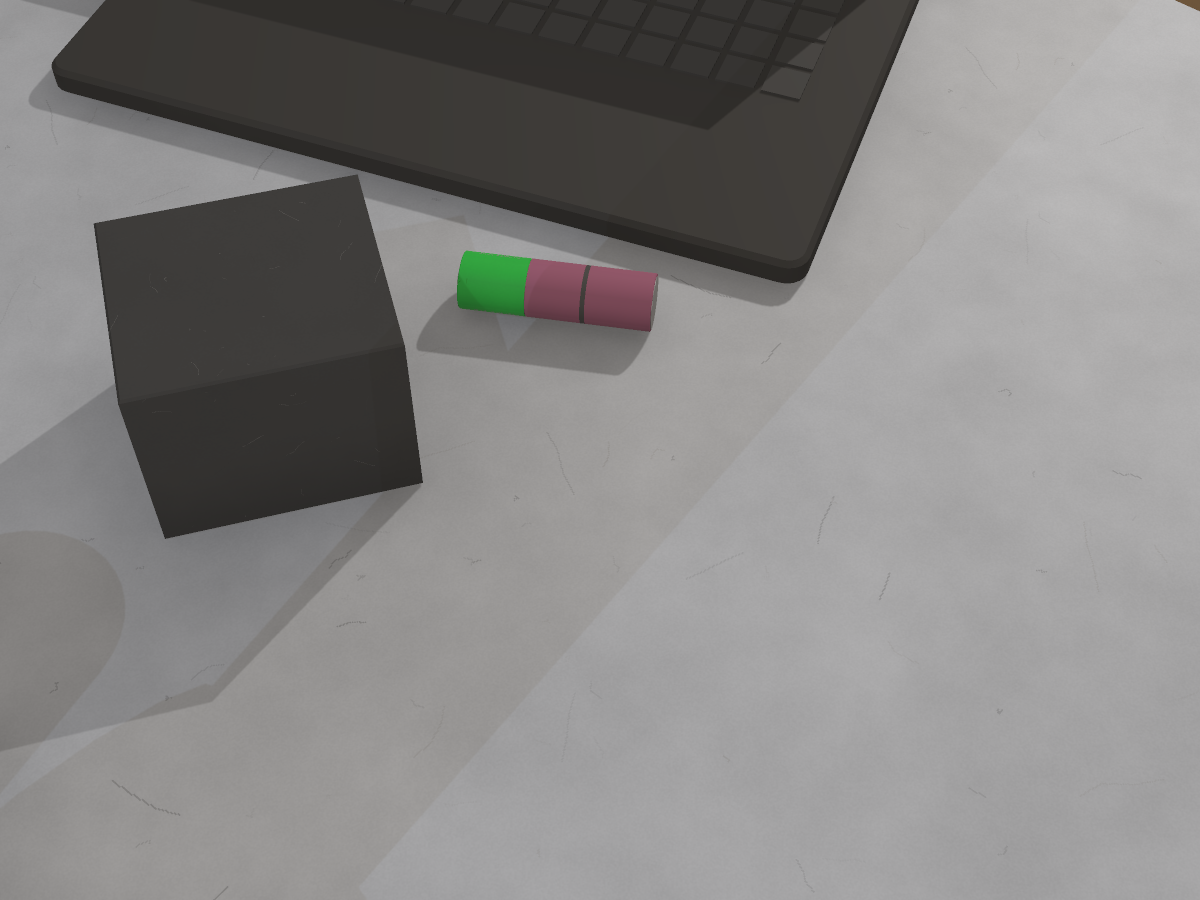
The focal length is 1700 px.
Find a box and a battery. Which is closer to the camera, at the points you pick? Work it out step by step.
Box: at (257, 355), depth ≈ 51.2 cm
Battery: at (557, 290), depth ≈ 60.1 cm
Comparison: 51.2 < 60.1
Closer to the camera: box
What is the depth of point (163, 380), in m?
0.506
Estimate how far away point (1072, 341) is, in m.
0.612
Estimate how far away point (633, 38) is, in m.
0.696
